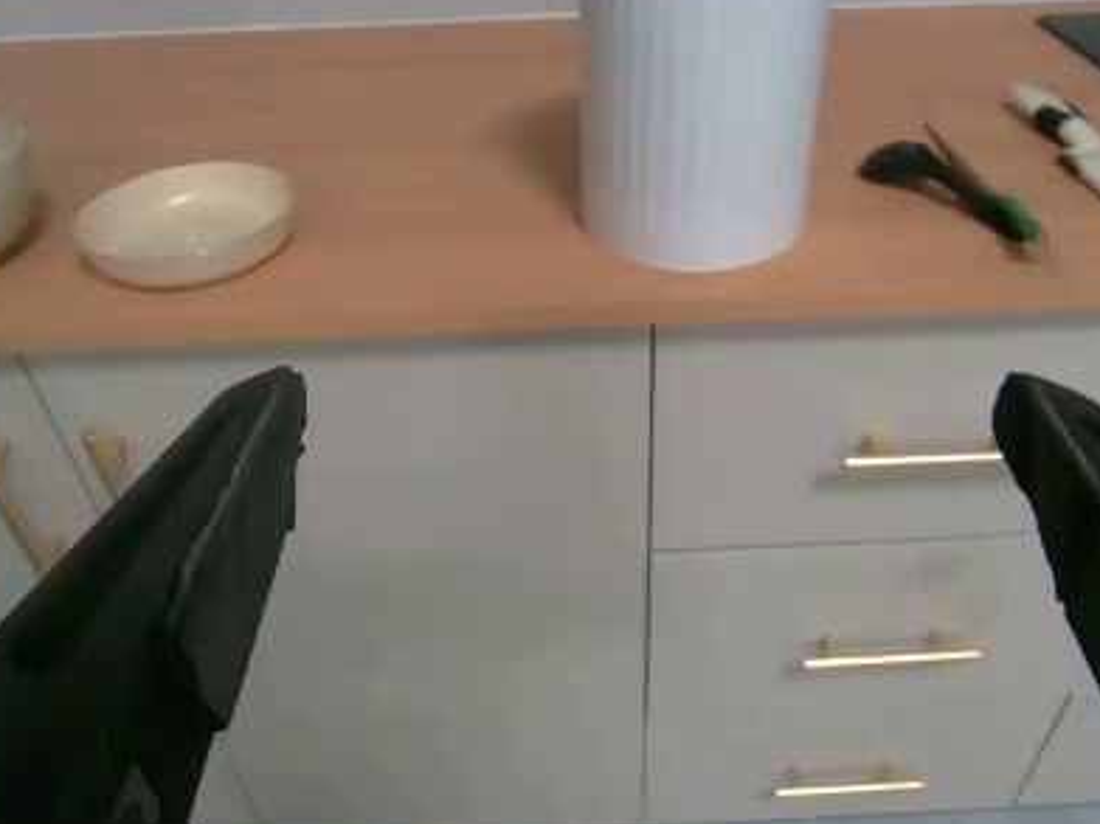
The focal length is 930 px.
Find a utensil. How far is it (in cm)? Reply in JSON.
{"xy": [187, 226], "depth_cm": 59.0}
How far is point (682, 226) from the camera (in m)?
0.51
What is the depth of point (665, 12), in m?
0.45
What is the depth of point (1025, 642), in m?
0.78
